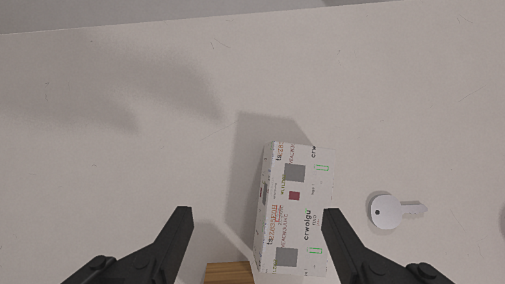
How much up or down, in end-effector terms, separates the jaws' aim from point (249, 262)? 7.6 centimetres down
How far must the fingertips go to be at the key? 13.7 centimetres
Tell me the gap between the fingertips and the box seen at (293, 209). 4.8 centimetres
Point (266, 235) within 7.5 centimetres of the fingers' ends? Reply YES or NO. YES
If you want to line up with point (135, 53), is it a left or a right move? Left
What advance is still needed to bring the fingertips level with point (135, 53)? 9.8 centimetres
